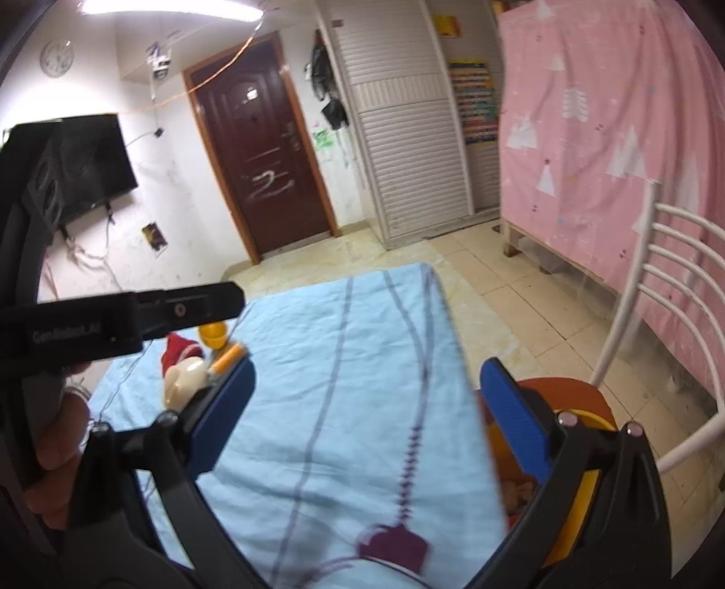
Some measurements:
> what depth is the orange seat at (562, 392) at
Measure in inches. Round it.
18 inches
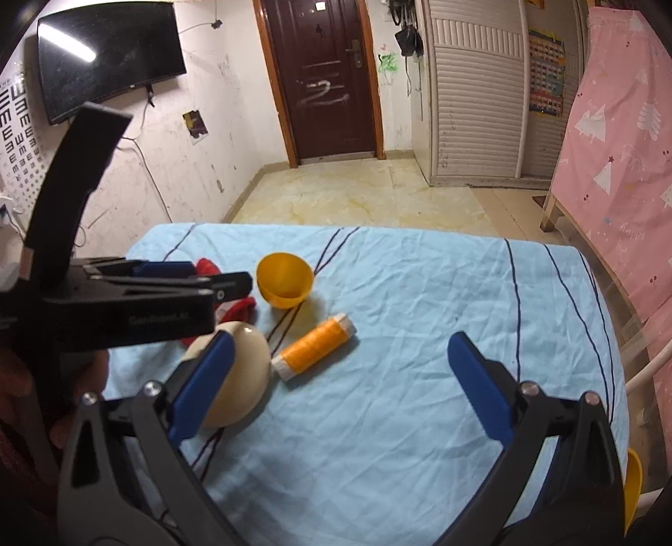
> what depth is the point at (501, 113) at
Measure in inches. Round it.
49 inches
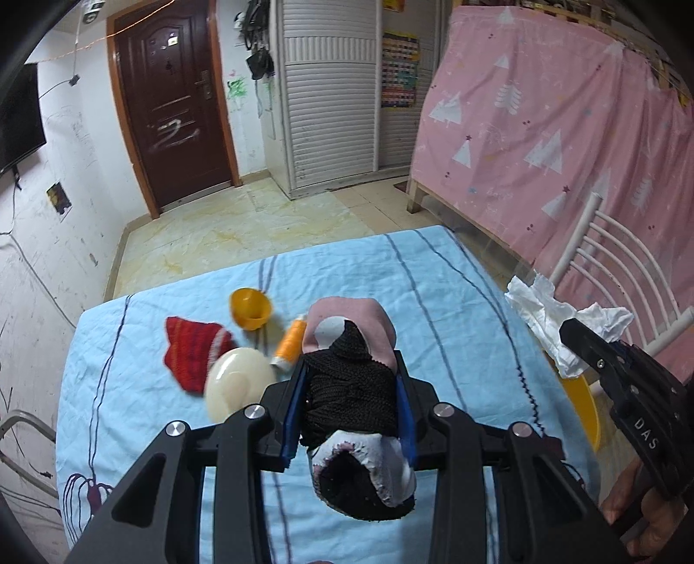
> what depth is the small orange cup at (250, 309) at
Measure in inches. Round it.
10 inches
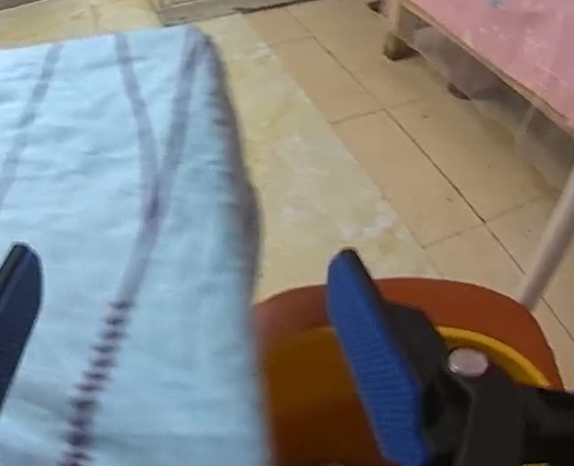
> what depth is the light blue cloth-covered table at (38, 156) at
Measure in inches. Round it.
10 inches
